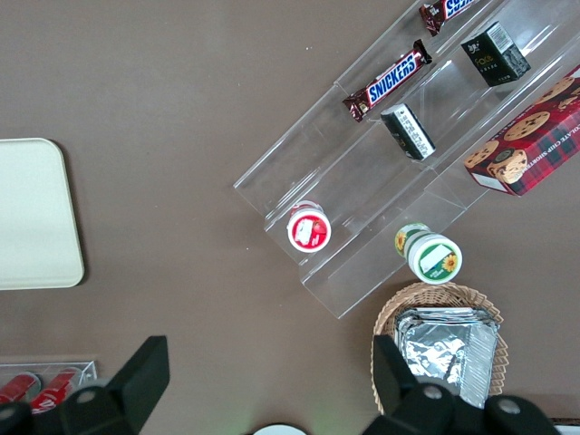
Q: Need depth of the spot at [394, 26] from the camera. No need to be exact.
A: 54 cm
Q: Hey, which is nearer the camera, the spot at [281, 338] or the spot at [304, 100]?
A: the spot at [304, 100]
Q: How much more depth does the spot at [291, 146] have than the spot at [374, 346]? No need to be exact.
A: 45 cm
Q: The spot at [488, 280] is how far from the camera? No need to be exact.
A: 64 cm
